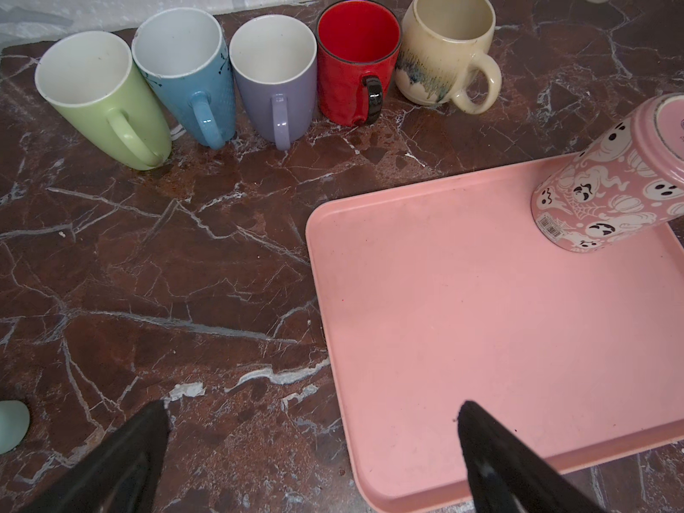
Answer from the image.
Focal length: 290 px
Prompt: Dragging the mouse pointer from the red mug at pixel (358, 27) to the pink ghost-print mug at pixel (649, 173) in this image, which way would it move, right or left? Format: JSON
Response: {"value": "right"}

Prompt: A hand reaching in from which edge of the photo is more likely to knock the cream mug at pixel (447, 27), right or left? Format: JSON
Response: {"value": "right"}

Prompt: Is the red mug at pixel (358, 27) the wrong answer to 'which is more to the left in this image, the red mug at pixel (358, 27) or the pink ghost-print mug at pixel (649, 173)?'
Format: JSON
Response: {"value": "no"}

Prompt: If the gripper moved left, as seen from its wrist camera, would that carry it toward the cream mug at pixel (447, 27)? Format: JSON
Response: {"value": "no"}

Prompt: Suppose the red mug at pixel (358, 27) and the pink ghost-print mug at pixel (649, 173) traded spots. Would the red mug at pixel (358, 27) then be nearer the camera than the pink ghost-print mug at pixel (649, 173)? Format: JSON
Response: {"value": "yes"}

